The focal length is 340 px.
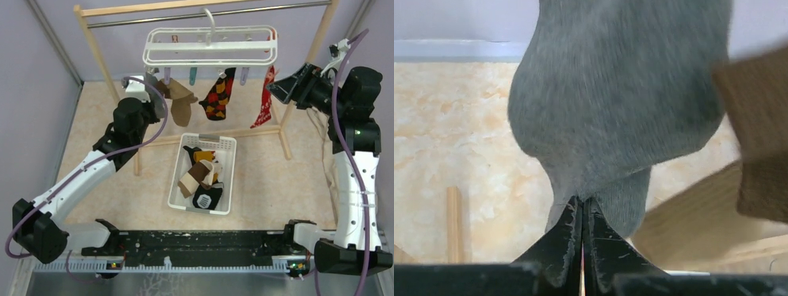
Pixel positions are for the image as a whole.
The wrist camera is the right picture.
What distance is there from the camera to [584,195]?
0.448 ft

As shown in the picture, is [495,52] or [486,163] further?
[495,52]

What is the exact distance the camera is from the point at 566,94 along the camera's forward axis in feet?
0.428

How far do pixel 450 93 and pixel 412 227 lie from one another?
208 mm

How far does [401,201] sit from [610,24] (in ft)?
1.299

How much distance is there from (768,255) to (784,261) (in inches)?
0.81

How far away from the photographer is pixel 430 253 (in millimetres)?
388

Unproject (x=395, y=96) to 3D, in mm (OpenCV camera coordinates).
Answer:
(-287, -75, 497)

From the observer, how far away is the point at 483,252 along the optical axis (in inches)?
15.60

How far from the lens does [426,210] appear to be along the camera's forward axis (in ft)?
1.362

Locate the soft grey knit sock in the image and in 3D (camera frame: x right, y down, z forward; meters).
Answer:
[622, 90], at (0.012, -0.021, 0.129)

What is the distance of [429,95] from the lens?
0.506 meters

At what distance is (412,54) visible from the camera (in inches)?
21.49

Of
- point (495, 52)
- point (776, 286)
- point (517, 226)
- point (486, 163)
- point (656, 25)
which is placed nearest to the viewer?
point (776, 286)

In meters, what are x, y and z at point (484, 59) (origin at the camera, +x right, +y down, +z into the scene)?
(-0.172, -0.142, 0.554)

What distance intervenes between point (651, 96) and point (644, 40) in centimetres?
2.1

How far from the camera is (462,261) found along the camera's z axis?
387 mm

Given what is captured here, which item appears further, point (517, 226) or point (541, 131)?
point (517, 226)
